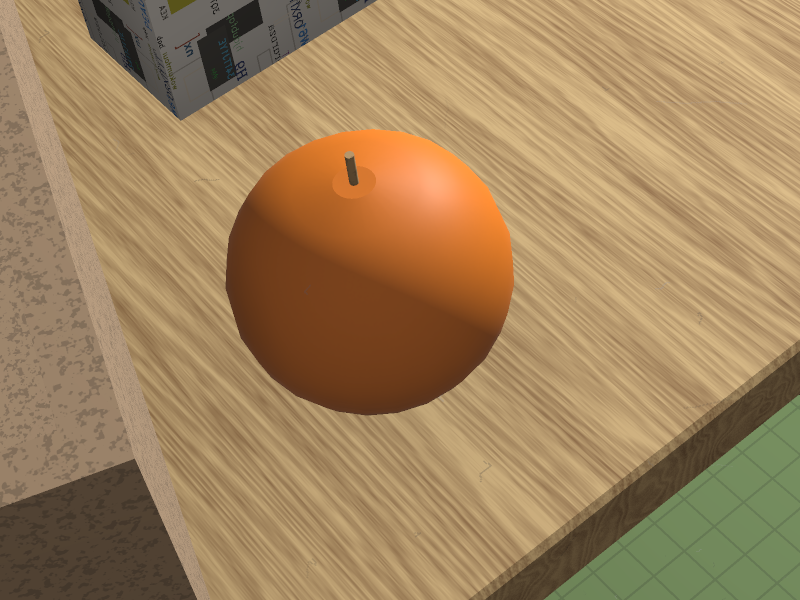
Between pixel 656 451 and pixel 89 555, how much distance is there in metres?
0.173

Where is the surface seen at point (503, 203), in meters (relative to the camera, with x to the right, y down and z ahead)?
(0.033, -0.030, 0.470)

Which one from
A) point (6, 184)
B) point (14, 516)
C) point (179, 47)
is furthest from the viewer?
point (179, 47)

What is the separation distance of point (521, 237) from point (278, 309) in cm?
10.8

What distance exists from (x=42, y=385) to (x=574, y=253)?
0.164 metres

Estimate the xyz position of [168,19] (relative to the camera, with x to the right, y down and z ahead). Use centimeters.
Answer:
(-7.4, -8.9, 47.5)

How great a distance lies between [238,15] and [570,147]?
0.118m

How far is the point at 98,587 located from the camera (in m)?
0.307

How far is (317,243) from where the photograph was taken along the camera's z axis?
0.375 metres

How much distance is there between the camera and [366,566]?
0.395 metres

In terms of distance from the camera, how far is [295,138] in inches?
19.54

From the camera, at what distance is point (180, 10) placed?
0.476 meters

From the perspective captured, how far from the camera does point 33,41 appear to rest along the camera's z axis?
0.539 metres

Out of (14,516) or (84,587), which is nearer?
(14,516)

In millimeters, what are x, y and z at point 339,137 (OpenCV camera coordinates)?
(-16, -44, 399)

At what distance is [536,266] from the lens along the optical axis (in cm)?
45.3

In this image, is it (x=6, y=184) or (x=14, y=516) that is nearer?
(x=14, y=516)

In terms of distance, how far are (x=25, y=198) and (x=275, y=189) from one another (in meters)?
0.082

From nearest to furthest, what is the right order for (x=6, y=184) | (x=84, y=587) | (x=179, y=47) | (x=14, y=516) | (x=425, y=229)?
(x=14, y=516) < (x=84, y=587) < (x=6, y=184) < (x=425, y=229) < (x=179, y=47)

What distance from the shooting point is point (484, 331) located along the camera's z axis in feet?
1.284

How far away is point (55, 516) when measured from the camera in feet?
0.931

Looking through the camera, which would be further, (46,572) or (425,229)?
(425,229)

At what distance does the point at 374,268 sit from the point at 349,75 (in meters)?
0.157
